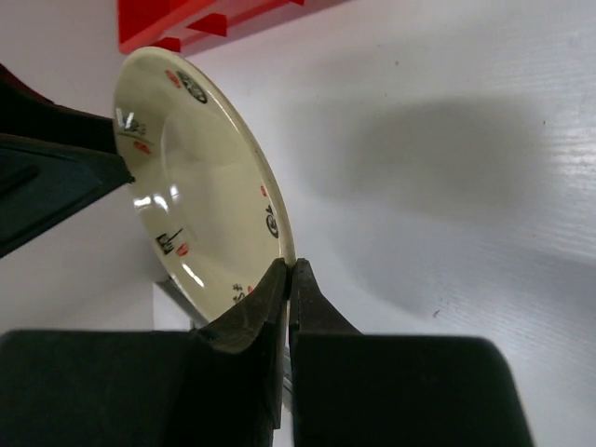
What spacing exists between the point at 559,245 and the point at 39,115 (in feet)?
1.043

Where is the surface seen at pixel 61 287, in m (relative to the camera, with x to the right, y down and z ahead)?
(-0.430, 0.117, 0.637)

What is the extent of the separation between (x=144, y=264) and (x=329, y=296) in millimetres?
509

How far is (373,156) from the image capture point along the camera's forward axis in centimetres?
28.2

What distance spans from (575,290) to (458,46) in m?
0.155

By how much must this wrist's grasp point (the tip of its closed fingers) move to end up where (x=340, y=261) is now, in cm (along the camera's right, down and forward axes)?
(3.6, 1.6, 17.3)

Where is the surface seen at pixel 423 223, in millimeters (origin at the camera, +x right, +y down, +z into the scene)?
(81, 2, 254)

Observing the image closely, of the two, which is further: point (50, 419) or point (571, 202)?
point (571, 202)

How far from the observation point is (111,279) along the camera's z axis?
68.5 centimetres

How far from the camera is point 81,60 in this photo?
0.588m

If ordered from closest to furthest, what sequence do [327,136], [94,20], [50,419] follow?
[50,419], [327,136], [94,20]

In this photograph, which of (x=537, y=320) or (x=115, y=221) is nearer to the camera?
(x=537, y=320)

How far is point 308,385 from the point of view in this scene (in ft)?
0.102

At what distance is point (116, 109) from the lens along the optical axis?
7.90 inches

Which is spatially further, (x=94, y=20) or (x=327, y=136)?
(x=94, y=20)

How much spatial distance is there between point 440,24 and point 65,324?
0.739 metres

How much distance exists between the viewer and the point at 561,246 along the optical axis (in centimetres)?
19.0

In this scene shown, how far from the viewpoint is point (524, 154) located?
0.200m

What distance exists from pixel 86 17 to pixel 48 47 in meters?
0.077

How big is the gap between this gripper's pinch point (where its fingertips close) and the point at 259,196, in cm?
3.9

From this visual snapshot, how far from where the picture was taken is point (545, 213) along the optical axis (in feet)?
0.639

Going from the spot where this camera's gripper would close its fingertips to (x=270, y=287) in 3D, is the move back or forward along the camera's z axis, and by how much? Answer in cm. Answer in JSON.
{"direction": "back", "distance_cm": 4.0}

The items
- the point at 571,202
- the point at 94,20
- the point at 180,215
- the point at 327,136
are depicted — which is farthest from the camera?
the point at 94,20

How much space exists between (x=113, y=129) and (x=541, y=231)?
10.50 inches

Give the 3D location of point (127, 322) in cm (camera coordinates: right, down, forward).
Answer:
(-35.5, 20.2, 71.9)

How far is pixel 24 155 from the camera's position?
15.4 centimetres

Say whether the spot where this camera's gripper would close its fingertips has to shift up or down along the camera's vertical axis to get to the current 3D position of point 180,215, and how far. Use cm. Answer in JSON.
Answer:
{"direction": "up", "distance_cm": 2.2}
